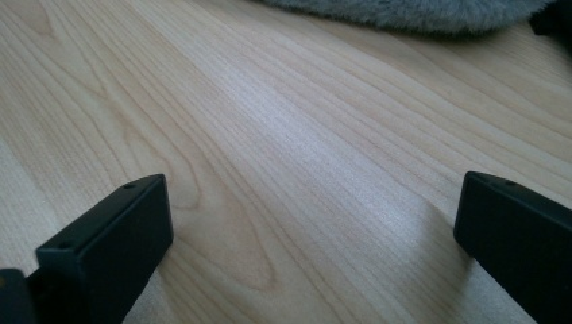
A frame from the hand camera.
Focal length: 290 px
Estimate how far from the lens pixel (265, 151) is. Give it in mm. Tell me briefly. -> Approximately 110 millimetres.
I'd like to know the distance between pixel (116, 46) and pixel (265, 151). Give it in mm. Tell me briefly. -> Best guess: 90 millimetres.
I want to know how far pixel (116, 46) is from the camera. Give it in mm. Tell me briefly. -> Close to 136 millimetres.
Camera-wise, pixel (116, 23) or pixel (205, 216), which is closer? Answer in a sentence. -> Pixel (205, 216) is the nearer one.
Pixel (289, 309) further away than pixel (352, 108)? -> no
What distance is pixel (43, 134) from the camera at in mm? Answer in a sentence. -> The camera is 114 millimetres from pixel (43, 134).
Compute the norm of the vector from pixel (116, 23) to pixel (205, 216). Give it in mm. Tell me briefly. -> Somewhere around 112 millimetres.
